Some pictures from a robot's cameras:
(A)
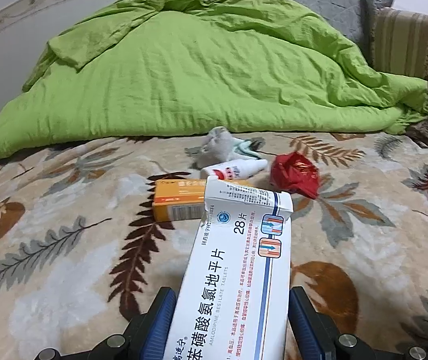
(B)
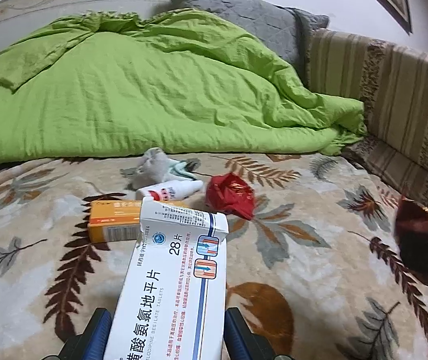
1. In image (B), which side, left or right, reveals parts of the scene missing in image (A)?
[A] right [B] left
[A] right
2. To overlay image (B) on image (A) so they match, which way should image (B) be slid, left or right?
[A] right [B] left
[A] right
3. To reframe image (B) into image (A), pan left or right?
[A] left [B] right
[A] left
